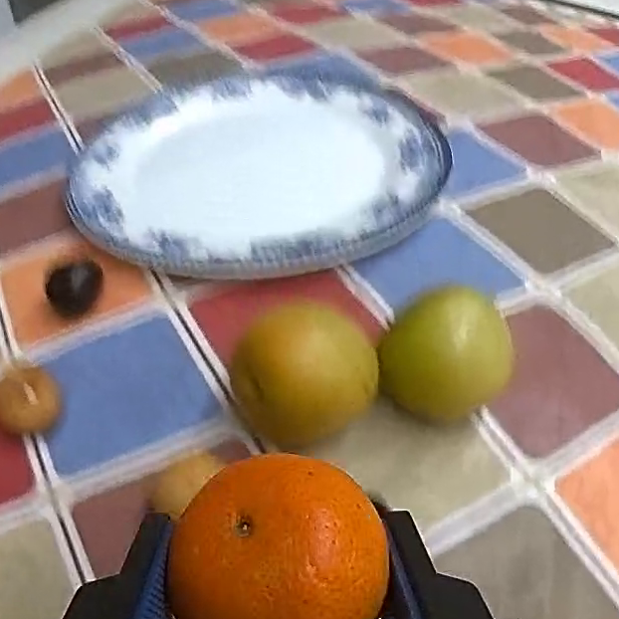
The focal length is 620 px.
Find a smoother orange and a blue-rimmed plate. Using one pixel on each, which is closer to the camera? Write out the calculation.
Smoother orange: at (280, 547), depth ~ 9.5 cm
Blue-rimmed plate: at (247, 174), depth ~ 33.6 cm
Comparison: 9.5 < 33.6
Answer: smoother orange
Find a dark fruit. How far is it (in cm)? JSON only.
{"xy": [76, 283], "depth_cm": 25.8}
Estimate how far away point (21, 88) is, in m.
0.47
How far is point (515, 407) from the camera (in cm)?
22.6
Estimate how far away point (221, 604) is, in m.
0.09
